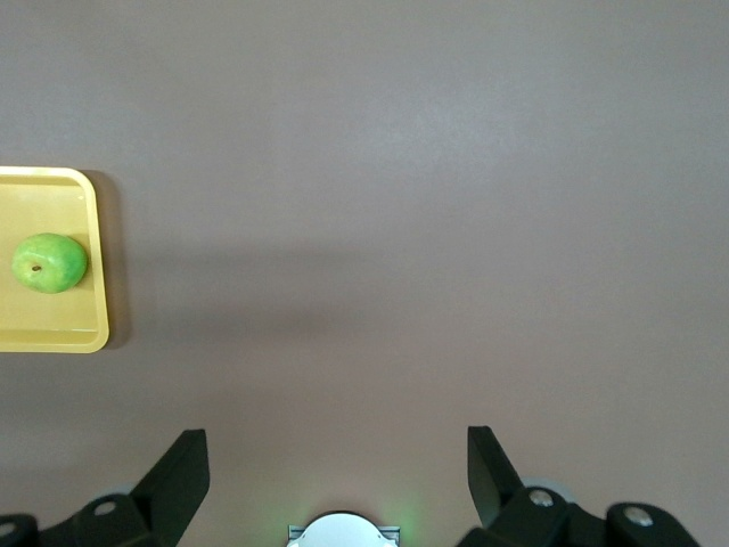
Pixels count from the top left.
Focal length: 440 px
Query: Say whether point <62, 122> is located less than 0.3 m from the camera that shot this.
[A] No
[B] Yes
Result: [A]
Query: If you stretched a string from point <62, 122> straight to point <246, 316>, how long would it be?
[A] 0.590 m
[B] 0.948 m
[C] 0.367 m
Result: [C]
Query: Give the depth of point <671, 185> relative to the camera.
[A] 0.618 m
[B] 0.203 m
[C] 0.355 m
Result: [A]
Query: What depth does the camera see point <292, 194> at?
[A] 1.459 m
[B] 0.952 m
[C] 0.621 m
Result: [C]
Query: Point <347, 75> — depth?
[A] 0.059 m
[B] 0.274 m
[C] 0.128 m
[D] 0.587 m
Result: [D]
